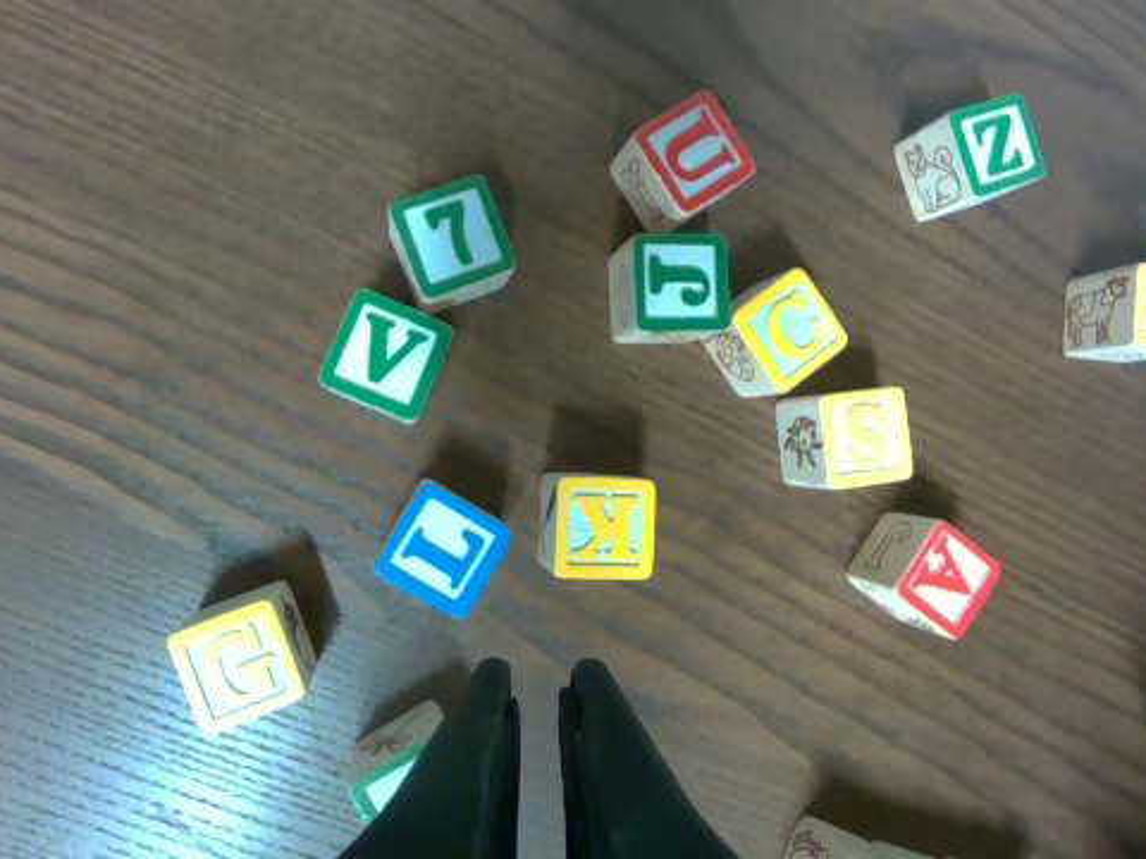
Up or down in the image: which way must the block @ column 684, row 163 move to reach the green-framed cube @ column 380, row 368?
Answer:
down
left or right: which way does the block @ column 684, row 163 go to reach the green-framed cube @ column 380, row 368?
Answer:
left
Is the block @ column 684, row 163 less broad than 2 centimetres?
Answer:
no
